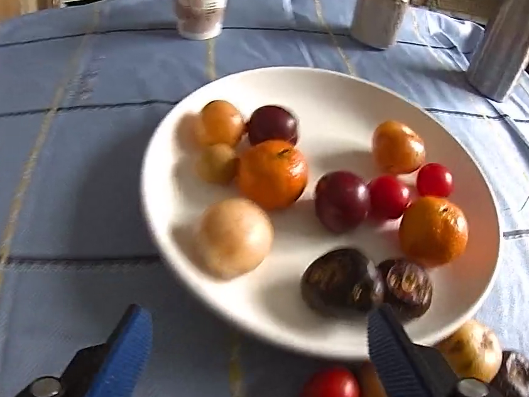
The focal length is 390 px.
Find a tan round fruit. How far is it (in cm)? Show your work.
Pixel: (234, 229)
Edge pixels: (198, 251), (270, 222)
Apparent size = √((270 − 198)² + (251 − 222)²) = 78 px
True size ≈ 4.4 cm
Depth = focal length × true size / apparent size = 390 × 4.4 / 78 = 22.0 cm
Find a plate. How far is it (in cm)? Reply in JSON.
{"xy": [338, 110], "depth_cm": 33.2}
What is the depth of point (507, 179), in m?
0.329
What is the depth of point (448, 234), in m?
0.219
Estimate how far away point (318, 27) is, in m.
0.473
